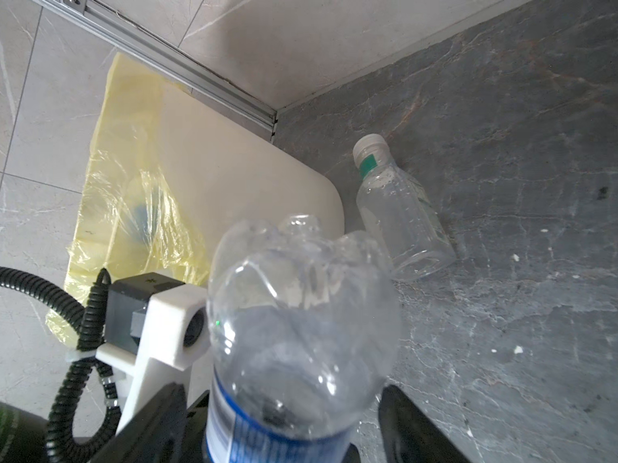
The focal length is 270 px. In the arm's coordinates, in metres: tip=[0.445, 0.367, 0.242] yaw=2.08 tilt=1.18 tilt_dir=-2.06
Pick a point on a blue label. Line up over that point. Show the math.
Blue label: pixel (253, 455)
Going straight down, the gripper lands at: (498, 379)
Offset right in the image ≈ 0.008 m (measured in the arm's xy plane; from this camera angle, the point appears left of the landing spot)
Offset up in the image ≈ -0.012 m
Image right, in the arm's axes = (cos(yaw), sin(yaw)) = (cos(2.08), sin(2.08)) = (-0.487, 0.873)
Image up, in the arm's axes = (-sin(yaw), cos(yaw)) = (-0.873, -0.487)
Move = offset right × image right + offset up × image up = 0.008 × (-0.487, 0.873) + (-0.012) × (-0.873, -0.487) = (0.007, 0.013) m
Target = tip + move = (0.445, 0.367) + (0.007, 0.013) = (0.452, 0.380) m
Distance to move = √(0.007² + 0.013²) = 0.015 m
Already lined up (within 0.02 m)? 0.015 < 0.02, so yes
